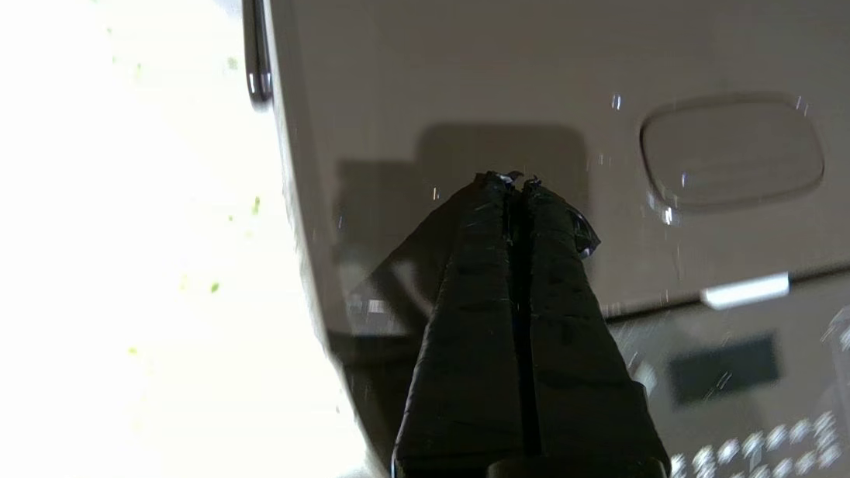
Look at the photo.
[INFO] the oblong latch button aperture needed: 0.037 meters
